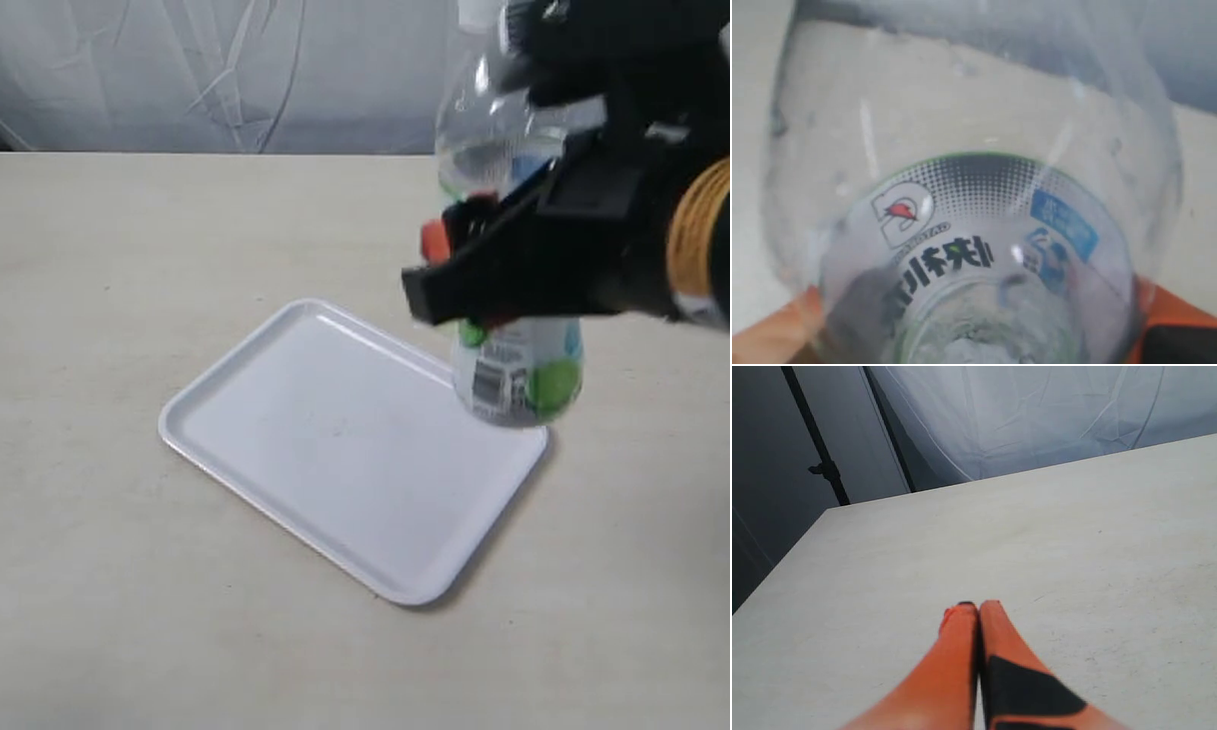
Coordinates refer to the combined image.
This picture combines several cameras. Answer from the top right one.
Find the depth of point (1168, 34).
From the lens, point (1168, 34) is about 0.542 m away.
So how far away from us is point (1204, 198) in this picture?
The z-distance from the camera to point (1204, 198) is 0.491 m.
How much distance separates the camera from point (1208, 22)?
The z-distance from the camera to point (1208, 22) is 0.507 m.
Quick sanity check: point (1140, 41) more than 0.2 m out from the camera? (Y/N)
Y
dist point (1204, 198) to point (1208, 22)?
As the crow flies, point (1204, 198) to point (1208, 22) is 0.237 m.
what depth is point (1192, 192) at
Point (1192, 192) has a depth from the camera of 0.497 m.
